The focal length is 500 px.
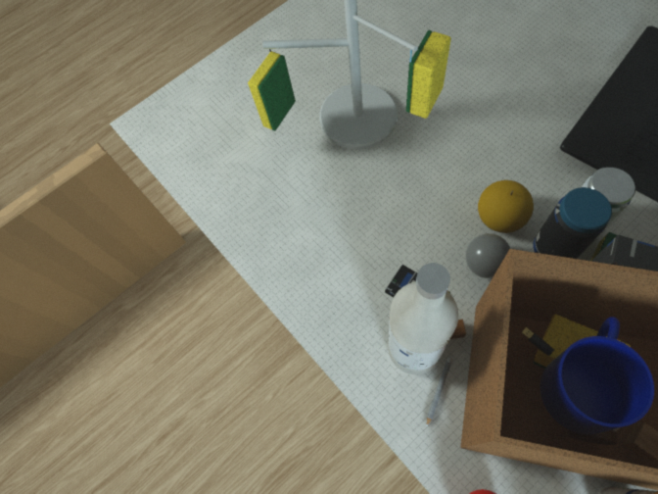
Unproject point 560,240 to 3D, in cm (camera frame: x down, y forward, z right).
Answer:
(-0.9, 68.1, 31.7)

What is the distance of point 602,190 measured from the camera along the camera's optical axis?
678 mm

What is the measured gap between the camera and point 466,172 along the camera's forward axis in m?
0.838

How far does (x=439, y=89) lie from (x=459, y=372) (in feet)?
1.306

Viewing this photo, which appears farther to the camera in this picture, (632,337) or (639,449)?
(632,337)

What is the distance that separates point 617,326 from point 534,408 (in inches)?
7.78

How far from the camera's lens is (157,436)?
1.548 metres

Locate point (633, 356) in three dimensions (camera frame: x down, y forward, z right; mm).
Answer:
(114, 519, 318)

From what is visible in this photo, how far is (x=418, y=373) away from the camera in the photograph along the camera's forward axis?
2.331 feet

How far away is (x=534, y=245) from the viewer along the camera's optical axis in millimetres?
763

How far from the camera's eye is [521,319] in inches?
28.71

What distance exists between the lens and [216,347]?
1.640 m

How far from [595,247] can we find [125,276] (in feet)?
4.717

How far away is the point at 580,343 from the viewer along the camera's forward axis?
531 mm

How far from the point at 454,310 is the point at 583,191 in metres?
0.265

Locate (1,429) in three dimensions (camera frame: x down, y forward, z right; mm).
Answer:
(572, 1604, -1027)

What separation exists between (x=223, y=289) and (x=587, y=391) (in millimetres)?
1317

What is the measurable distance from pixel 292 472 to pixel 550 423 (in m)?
0.989

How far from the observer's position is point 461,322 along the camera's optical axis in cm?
71.7
